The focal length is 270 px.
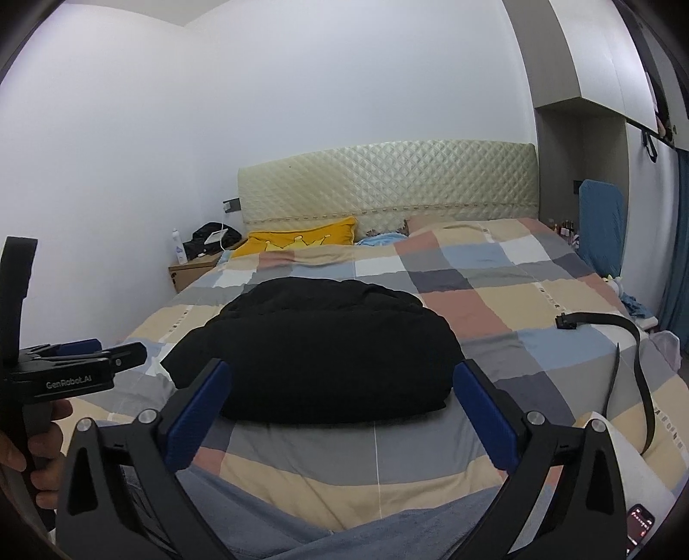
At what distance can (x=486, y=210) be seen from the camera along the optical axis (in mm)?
1201

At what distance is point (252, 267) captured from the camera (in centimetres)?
114.4

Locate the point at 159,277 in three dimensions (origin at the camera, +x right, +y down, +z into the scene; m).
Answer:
(-1.117, -0.038, 1.343)

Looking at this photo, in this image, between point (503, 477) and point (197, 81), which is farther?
point (197, 81)

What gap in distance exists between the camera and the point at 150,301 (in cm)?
126.2

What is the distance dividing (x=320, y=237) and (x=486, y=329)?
2.848ft

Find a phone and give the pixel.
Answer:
(642, 528)

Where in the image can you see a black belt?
(638, 359)

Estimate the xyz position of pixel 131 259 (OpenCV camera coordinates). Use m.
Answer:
(-1.181, -0.131, 1.132)

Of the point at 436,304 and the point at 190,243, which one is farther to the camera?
the point at 190,243

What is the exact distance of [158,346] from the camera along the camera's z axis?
65.1cm

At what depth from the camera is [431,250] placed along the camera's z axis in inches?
39.55

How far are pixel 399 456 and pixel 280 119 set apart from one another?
1.635 m

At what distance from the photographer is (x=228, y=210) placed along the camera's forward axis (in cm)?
163.8

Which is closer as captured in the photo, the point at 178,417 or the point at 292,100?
the point at 178,417

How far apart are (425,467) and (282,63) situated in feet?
6.103

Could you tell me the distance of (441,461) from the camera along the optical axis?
29.5 centimetres

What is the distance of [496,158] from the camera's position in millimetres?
1086

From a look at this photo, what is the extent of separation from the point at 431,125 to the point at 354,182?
54.1 centimetres
